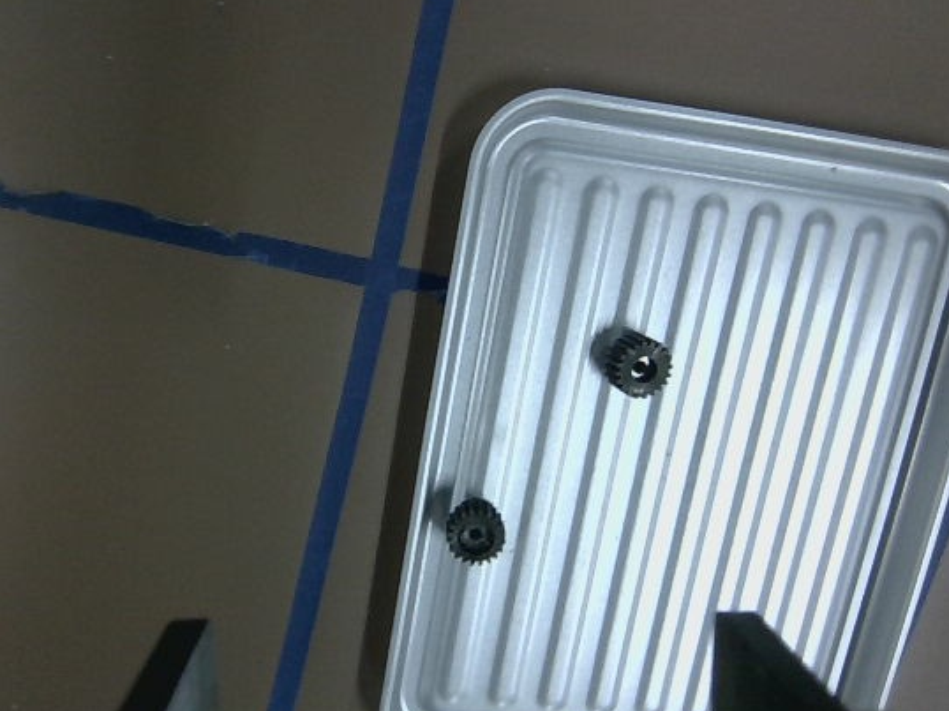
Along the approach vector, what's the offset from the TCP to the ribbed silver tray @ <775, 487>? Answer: roughly 154 millimeters
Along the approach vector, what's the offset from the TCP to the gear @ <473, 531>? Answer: roughly 141 millimeters
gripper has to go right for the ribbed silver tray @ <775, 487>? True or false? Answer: true
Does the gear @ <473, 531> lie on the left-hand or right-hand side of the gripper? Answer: right
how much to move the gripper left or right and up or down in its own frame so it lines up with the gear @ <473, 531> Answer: 16 millimeters to the right / 30 millimeters down
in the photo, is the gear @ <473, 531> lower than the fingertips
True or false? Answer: false
